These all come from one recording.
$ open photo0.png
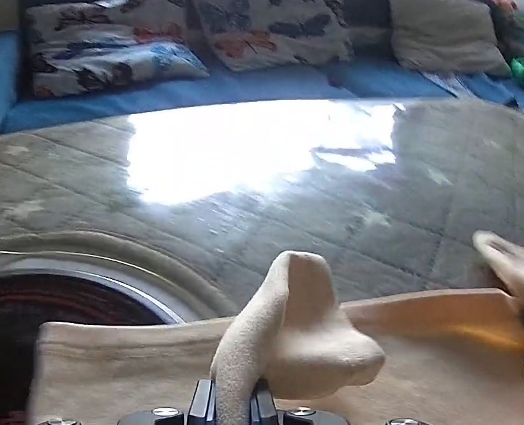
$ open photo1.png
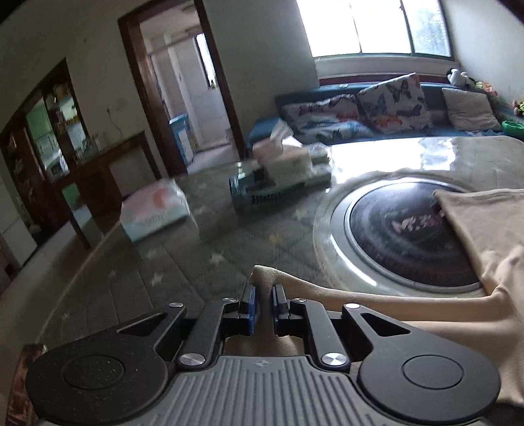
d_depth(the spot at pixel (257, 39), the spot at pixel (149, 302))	1.315 meters
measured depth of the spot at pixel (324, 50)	2.137 meters
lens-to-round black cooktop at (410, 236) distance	0.256 meters
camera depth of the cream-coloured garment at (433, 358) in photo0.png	0.220 meters
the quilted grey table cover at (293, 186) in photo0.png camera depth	0.360 meters
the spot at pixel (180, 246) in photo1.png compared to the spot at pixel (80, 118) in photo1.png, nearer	the spot at pixel (180, 246) in photo1.png
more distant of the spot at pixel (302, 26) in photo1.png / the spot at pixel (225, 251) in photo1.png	the spot at pixel (302, 26) in photo1.png
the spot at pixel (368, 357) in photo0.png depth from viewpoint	0.174 meters
